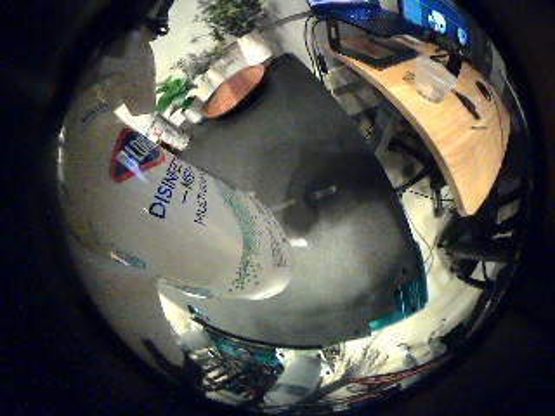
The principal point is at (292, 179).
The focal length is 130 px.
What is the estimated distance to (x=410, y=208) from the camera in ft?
2.408

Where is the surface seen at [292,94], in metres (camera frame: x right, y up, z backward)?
(-0.009, 0.213, -0.312)

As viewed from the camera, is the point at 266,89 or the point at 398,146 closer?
the point at 266,89

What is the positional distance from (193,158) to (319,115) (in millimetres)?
421

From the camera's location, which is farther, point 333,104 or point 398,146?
point 398,146

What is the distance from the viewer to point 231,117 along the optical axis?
1.208 ft

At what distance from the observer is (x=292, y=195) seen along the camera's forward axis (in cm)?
22.1

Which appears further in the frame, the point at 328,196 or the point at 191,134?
the point at 191,134

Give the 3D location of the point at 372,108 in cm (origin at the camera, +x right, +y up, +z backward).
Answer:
(67.3, 58.7, -96.7)

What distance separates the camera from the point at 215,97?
1.345 ft

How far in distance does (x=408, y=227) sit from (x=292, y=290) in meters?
0.206

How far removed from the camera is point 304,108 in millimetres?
280

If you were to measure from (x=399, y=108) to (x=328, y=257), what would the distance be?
0.344 meters

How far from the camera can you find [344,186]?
0.198 meters

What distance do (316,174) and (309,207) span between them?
5.6cm

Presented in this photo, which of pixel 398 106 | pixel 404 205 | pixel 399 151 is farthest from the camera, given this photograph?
pixel 399 151

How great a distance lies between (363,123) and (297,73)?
888 millimetres

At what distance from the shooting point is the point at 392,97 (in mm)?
235

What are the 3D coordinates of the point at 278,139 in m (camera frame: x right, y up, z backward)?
(-0.036, 0.076, -0.272)

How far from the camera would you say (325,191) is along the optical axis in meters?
0.205

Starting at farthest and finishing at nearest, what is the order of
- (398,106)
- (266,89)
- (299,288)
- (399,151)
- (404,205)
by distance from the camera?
(399,151), (404,205), (266,89), (398,106), (299,288)

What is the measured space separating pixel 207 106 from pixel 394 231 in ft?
2.121

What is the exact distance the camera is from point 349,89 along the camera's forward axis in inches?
29.41
